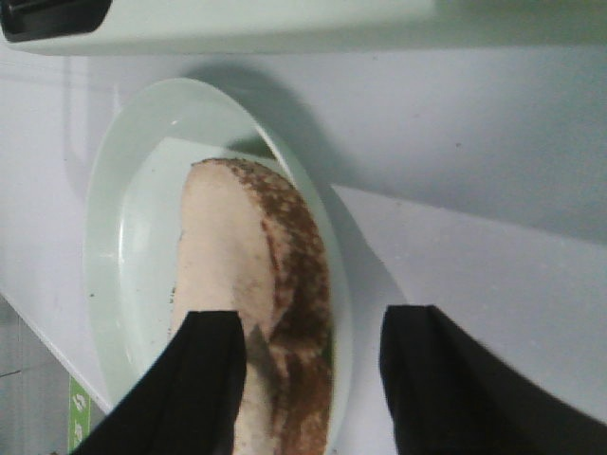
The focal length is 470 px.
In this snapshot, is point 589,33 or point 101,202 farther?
point 101,202

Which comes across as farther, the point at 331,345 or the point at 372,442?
the point at 372,442

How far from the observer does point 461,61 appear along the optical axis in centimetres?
12.8

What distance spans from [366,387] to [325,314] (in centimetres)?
4.8

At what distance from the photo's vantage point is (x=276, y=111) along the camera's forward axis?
0.177m

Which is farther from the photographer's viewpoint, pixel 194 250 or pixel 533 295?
pixel 194 250

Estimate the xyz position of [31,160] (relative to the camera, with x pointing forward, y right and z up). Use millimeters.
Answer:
(390, -223, 46)

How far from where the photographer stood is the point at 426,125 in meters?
0.136

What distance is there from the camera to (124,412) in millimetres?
75

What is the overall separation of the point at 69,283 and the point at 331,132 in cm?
26.9

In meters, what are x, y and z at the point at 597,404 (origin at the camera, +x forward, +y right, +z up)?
(0.110, 0.070, -0.044)

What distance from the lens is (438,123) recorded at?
0.134m

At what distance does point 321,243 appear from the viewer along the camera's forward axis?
12.5 cm

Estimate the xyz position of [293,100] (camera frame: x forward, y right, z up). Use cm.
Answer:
(17.1, -0.3, 4.3)

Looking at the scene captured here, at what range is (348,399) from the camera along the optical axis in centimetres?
16.0

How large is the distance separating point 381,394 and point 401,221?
0.057 m

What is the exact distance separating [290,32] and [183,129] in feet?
0.421

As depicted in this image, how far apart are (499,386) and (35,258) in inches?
16.03

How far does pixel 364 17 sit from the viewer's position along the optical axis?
0.081 m

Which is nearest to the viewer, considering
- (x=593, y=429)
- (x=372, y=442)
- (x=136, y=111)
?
(x=593, y=429)

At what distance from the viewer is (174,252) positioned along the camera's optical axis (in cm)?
23.1

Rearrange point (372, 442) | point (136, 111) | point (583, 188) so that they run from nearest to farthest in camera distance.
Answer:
point (583, 188), point (372, 442), point (136, 111)

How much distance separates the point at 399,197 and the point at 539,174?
0.040m
